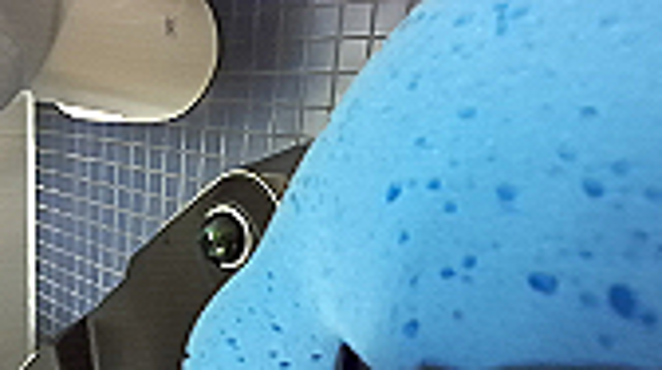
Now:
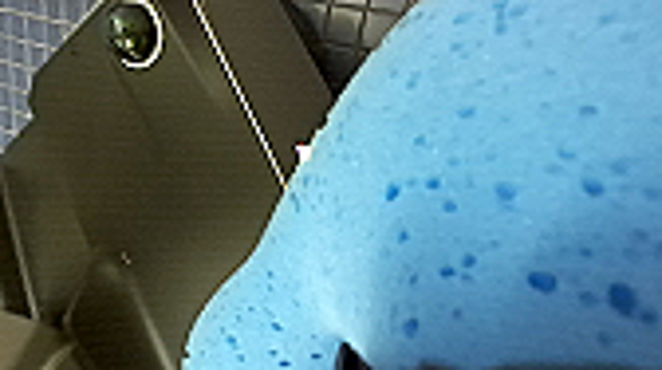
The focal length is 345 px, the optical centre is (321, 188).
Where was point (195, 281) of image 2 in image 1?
out of view
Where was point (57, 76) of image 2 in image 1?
[152, 261]
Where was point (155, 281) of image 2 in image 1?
out of view
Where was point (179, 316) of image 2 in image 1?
out of view
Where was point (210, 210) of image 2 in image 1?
out of view
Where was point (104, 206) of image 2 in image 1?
out of view
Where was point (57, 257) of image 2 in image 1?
out of view
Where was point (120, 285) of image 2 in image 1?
out of view
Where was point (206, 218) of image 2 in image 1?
out of view
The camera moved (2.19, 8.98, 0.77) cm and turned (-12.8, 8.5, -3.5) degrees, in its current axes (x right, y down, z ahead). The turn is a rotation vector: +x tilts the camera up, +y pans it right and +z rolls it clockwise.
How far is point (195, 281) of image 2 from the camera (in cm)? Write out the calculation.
In image 1: out of view, so can't triangulate
Depth by eye ≈ 28.3 cm
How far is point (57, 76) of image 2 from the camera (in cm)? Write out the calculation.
In image 1: (152, 261)
Lens distortion: small
Corrected for the turn = (152, 261) rotated by (12.8, -8.5, 3.5) degrees = (85, 173)
Parallax in y = 173 - 76 = 97 px
Pixels from centre = 173 - 188 = -15 px
Depth = (focal length × move down - pixels from centre × move ahead) / parallax = (345 × 8.98 - (-15) × 0.77) / 97 = (3098.1 - (-11.55)) / 97 = 3109.65 / 97 = 32.1 cm
